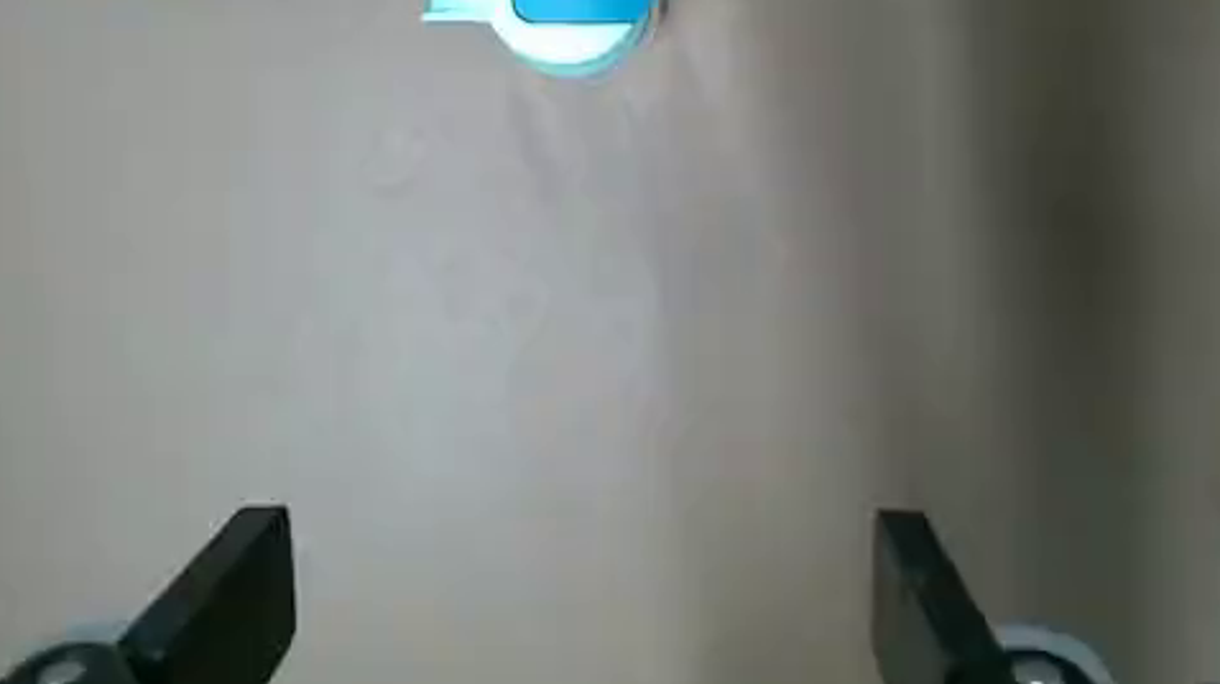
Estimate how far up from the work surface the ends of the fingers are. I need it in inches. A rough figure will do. about 17 inches
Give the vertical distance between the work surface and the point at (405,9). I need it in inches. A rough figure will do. about 0 inches
